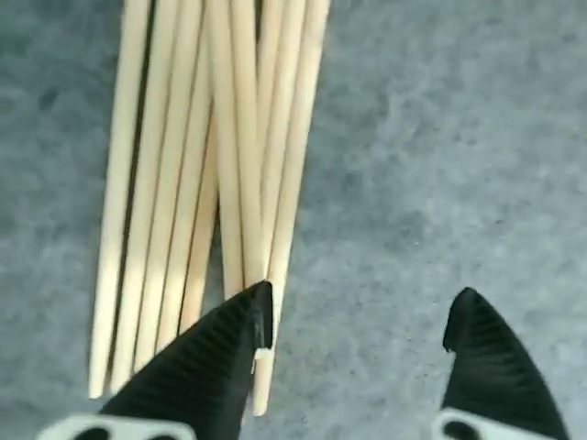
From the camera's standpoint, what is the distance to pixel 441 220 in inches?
5.50

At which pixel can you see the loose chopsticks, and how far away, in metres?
(182, 182), 0.127 metres

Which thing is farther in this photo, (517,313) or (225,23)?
(517,313)

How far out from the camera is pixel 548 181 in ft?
0.456

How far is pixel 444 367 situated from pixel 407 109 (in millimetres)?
96

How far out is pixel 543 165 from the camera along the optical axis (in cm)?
13.7

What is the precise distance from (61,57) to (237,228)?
0.068m

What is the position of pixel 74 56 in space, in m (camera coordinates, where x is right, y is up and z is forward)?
(-0.064, 0.046, 0.115)

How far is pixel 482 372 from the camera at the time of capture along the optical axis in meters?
0.087

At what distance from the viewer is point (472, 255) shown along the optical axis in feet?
0.473

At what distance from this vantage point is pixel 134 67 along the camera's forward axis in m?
0.117

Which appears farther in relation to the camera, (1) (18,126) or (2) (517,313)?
(2) (517,313)

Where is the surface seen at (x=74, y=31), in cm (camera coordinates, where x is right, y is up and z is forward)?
(-6.3, 5.2, 11.4)

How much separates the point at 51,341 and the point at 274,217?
0.281ft

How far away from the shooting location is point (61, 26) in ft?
0.370

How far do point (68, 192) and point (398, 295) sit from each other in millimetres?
112

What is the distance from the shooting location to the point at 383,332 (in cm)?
15.0
